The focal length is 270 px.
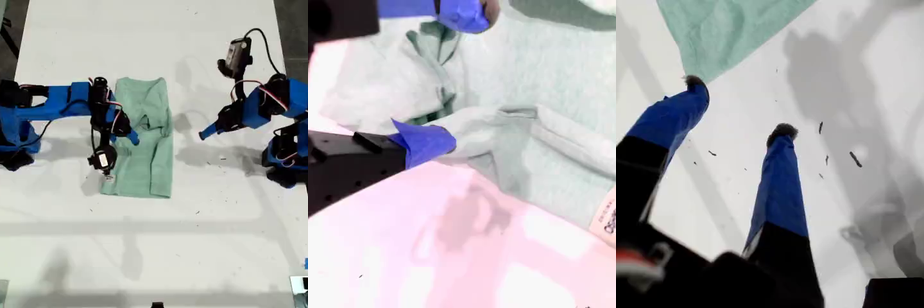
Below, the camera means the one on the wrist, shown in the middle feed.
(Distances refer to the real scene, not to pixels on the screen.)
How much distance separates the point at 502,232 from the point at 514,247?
0.036 ft

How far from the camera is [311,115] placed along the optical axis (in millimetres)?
283

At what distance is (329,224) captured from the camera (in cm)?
26.7

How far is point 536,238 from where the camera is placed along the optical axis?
5.84 inches

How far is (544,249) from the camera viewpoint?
146 millimetres

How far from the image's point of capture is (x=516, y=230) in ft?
0.509

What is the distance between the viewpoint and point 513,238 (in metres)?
0.156

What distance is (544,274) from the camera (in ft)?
0.479

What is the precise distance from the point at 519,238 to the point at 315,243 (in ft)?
0.717

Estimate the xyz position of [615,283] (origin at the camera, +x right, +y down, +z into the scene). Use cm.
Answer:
(7.0, 6.5, 12.7)

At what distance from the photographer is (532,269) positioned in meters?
0.150

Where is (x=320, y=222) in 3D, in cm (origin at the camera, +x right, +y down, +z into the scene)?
(-13.3, 7.1, 27.7)

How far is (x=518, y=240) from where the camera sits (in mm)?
155

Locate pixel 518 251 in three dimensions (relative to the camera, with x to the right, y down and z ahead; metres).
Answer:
(0.031, 0.059, 0.155)
